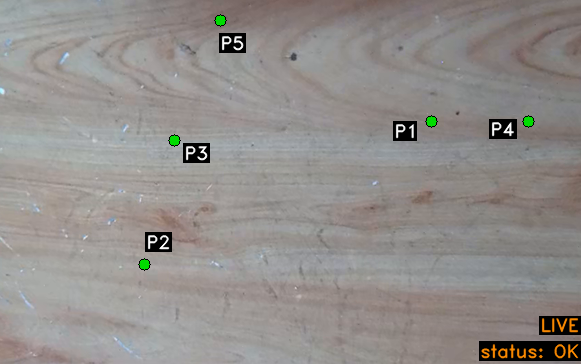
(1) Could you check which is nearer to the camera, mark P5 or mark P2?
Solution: mark P5
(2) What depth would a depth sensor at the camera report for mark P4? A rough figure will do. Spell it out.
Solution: twenty centimetres
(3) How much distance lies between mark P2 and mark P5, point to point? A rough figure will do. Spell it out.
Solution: thirteen centimetres
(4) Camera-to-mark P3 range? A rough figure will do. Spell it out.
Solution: nineteen centimetres
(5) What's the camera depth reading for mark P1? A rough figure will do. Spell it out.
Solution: twenty centimetres
